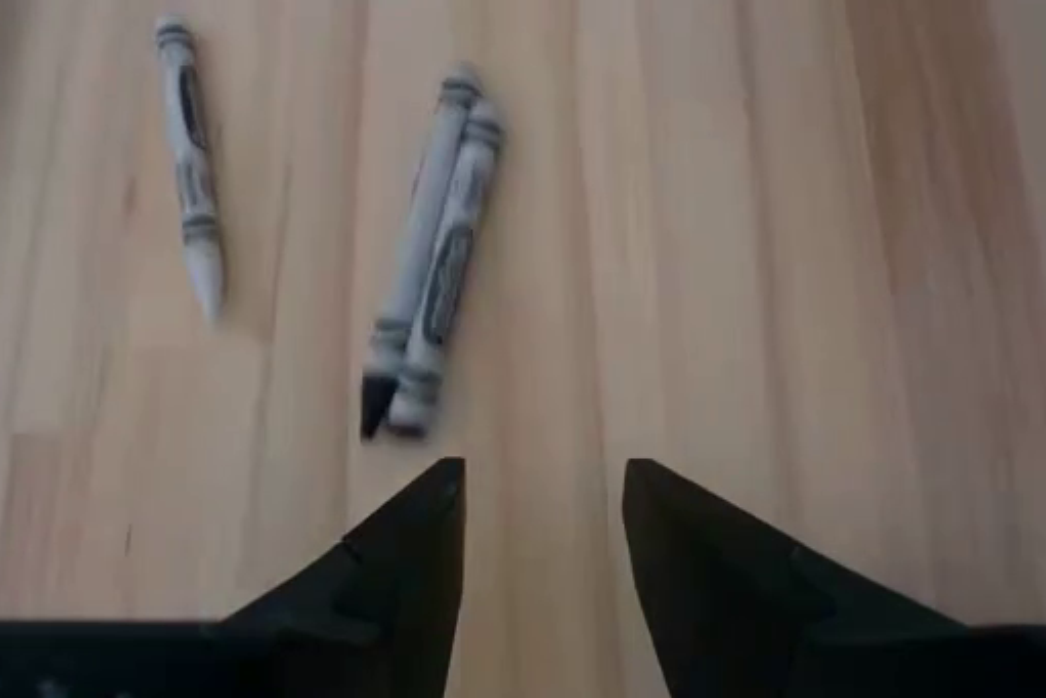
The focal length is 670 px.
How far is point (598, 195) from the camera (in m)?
0.149
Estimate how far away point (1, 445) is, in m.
0.167
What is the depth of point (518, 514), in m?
0.136
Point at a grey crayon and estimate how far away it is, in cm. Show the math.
Location: (414, 406)
Edge pixels: (406, 435), (493, 107)
Span in the image = sqrt((493 - 406)^2 + (435 - 107)^2) = 339 px
Real span ≈ 7.8 cm
Depth = focal length * real span / span in the image = 670 * 7.8 / 339 = 15.4 cm
